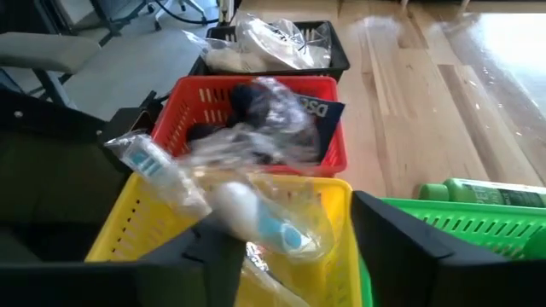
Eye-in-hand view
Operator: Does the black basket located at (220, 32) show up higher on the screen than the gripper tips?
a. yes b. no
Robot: a. yes
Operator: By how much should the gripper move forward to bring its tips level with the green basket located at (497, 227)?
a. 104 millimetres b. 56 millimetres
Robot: b. 56 millimetres
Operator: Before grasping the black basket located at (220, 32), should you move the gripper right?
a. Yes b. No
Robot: b. No
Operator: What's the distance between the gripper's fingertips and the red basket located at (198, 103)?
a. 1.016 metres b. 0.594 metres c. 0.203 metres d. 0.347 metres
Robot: c. 0.203 metres
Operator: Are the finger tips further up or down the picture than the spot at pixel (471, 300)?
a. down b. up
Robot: b. up
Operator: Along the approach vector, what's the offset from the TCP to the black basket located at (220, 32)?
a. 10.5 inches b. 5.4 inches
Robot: a. 10.5 inches
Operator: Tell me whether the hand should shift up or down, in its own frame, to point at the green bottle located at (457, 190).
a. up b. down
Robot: b. down
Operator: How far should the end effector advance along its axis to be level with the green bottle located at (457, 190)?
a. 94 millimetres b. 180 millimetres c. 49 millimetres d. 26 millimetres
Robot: a. 94 millimetres
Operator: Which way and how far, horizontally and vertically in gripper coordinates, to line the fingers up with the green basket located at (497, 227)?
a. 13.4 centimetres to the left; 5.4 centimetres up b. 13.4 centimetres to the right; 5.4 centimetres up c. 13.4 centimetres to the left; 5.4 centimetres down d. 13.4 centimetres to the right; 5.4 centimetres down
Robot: d. 13.4 centimetres to the right; 5.4 centimetres down
